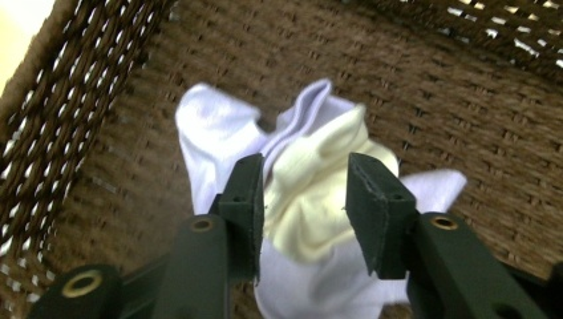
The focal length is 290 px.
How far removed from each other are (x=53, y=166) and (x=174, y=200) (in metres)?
0.074

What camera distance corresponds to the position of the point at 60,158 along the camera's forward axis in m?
0.176

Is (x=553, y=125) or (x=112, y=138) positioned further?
(x=112, y=138)

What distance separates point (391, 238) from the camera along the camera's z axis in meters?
0.072

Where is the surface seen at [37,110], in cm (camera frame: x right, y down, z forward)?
(-12.8, -2.5, 15.0)

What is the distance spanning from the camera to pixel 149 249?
185 mm

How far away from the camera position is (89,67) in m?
0.168

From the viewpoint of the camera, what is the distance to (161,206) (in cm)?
18.8

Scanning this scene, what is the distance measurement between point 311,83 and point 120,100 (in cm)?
13.3

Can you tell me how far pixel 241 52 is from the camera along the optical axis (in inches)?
7.73

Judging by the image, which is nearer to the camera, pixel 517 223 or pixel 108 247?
pixel 517 223

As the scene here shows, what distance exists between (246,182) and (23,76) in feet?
0.447

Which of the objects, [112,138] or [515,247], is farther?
[112,138]

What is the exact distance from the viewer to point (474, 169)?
0.167 m

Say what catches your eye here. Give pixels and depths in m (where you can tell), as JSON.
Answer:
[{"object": "lavender sock", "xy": [206, 140], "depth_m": 0.154}, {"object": "cream sock", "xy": [319, 166]}]

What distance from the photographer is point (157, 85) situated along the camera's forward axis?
200mm

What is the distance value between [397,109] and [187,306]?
0.547ft

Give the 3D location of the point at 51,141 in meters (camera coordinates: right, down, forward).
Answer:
(-0.133, -0.010, 0.165)
